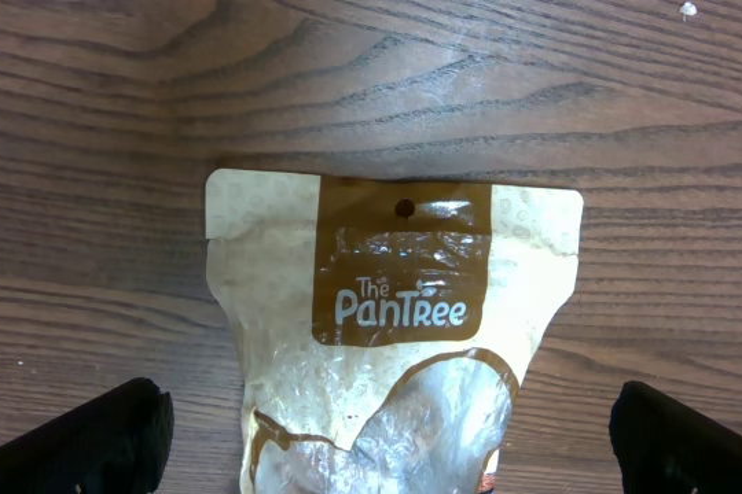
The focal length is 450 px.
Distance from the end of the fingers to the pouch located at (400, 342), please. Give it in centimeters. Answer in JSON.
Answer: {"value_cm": 8.4}
